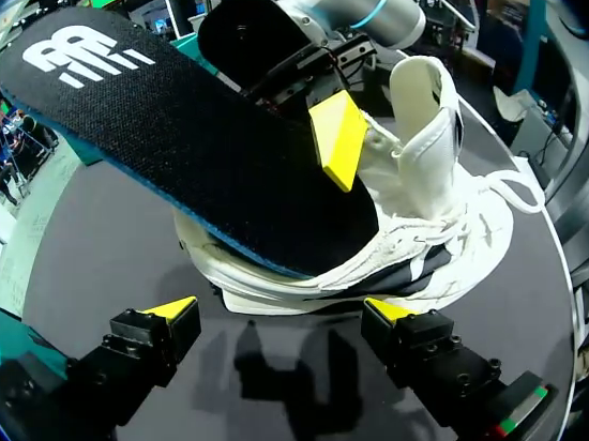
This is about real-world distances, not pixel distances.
I want to know how far point (459, 103) is from point (301, 367).
58 centimeters
What distance is point (396, 334) from the camera at?
7 centimeters
i need the depth for point (389, 384)
13 centimeters
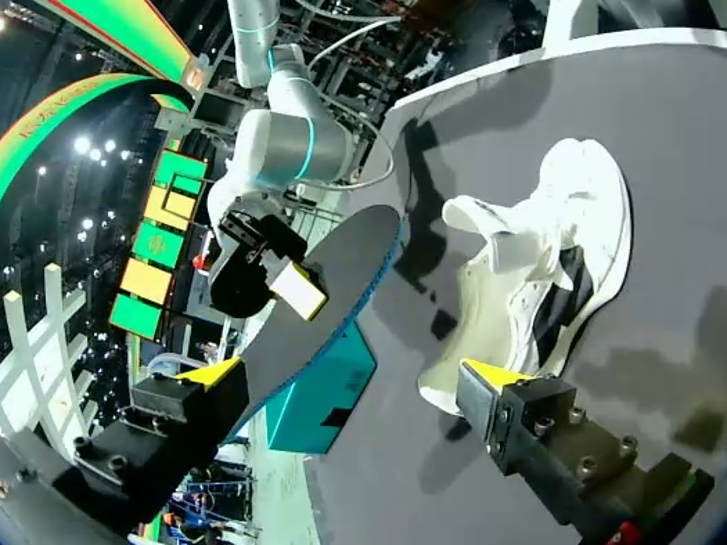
I want to know how far point (478, 309) is from point (280, 455).
394 centimeters
What distance is point (478, 309) from the camera at?
24 centimeters
i need the depth for point (118, 309)
458 centimeters
